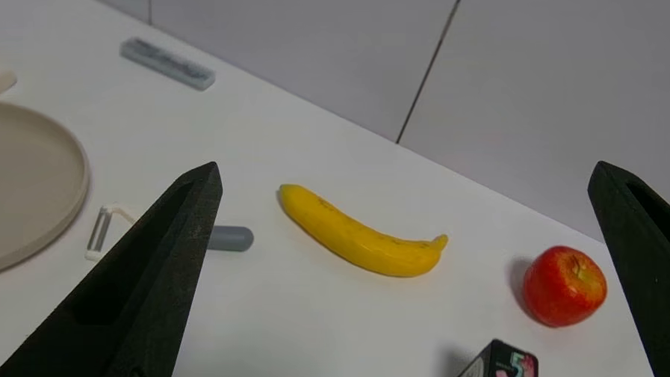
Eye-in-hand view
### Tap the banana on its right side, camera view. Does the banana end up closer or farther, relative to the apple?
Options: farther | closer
farther

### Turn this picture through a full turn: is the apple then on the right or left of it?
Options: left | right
right

